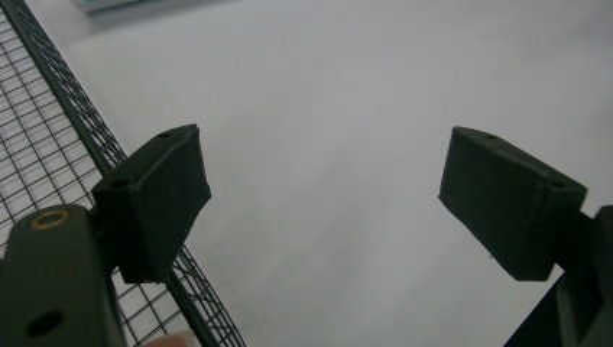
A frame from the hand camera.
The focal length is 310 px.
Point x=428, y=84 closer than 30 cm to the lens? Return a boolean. true
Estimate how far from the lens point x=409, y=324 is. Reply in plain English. Approximately 16.0 cm.
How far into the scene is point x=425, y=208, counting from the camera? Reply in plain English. 19.0 cm from the camera.
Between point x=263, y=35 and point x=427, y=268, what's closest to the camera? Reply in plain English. Point x=427, y=268, it seems.
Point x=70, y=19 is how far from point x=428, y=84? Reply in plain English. About 28.9 cm, straight-line.
